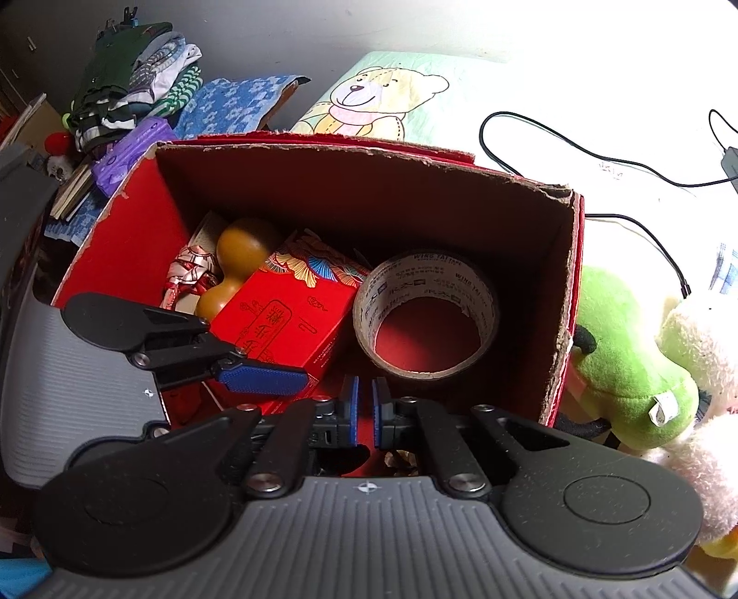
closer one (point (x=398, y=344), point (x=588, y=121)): point (x=398, y=344)
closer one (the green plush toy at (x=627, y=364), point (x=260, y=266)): the green plush toy at (x=627, y=364)
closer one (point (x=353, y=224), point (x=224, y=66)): point (x=353, y=224)
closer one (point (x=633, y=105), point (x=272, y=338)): point (x=272, y=338)
